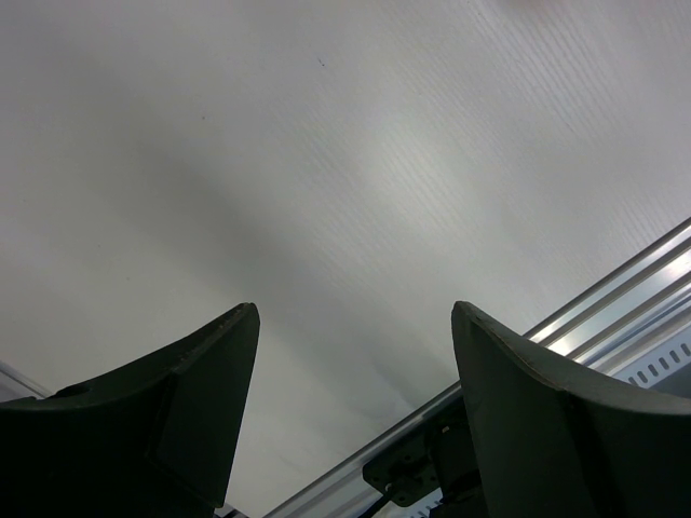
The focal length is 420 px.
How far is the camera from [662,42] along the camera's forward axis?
0.911 feet

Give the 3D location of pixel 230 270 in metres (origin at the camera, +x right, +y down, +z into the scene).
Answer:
(-0.093, 0.008, 0.325)

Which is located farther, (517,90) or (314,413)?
(314,413)

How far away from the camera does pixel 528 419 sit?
0.082m

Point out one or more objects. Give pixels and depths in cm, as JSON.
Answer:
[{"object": "table", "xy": [325, 162], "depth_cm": 29.6}]

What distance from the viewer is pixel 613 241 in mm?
335

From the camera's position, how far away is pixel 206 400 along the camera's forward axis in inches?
3.90

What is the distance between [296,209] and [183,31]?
13.3cm

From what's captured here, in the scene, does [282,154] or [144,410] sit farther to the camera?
[282,154]

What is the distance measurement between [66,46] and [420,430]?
0.405 meters

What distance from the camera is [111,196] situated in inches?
11.68

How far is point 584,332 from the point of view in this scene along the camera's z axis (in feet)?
1.209

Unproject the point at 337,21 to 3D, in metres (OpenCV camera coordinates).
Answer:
(-0.009, -0.149, 0.261)

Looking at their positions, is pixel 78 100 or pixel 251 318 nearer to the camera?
pixel 251 318

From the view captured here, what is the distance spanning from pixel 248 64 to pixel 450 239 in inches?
7.41

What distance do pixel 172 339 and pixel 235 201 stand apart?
5.24 inches

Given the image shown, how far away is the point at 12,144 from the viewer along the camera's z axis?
0.278 meters

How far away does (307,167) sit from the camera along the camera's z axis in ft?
0.974
